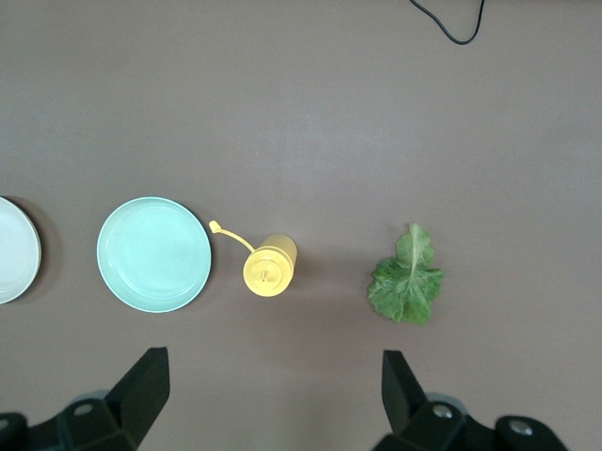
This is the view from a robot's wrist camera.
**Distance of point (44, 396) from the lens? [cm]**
approx. 67.9 centimeters

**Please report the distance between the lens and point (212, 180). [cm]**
approx. 61.9 centimeters

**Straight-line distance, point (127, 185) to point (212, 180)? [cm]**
approx. 15.0 centimeters

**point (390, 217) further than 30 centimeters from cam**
yep

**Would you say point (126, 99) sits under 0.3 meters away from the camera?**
nope

